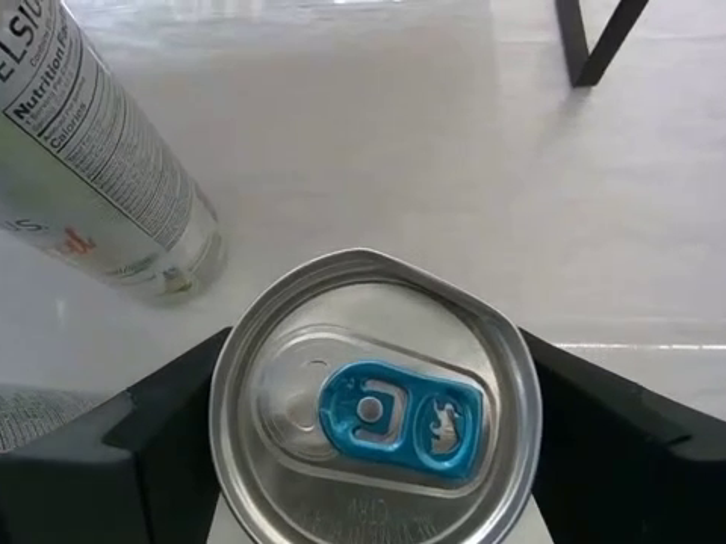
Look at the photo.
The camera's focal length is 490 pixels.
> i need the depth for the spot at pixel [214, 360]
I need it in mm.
85 millimetres
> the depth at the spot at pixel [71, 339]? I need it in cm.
22.5 centimetres
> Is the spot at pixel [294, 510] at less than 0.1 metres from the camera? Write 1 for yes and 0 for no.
1
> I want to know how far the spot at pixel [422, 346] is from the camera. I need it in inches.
3.5 inches
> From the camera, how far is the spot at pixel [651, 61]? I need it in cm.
25.6 centimetres
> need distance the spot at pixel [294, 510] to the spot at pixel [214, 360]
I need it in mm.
28 millimetres
